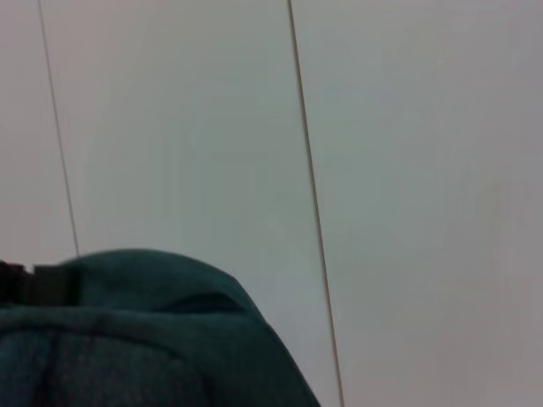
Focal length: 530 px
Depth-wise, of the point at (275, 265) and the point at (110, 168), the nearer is the point at (275, 265).
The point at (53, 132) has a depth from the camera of 69 cm.
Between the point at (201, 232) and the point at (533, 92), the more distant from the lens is the point at (201, 232).
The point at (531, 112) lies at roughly 40 cm from the camera.
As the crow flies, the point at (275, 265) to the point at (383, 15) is 25 cm.
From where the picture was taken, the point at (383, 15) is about 45 cm away.
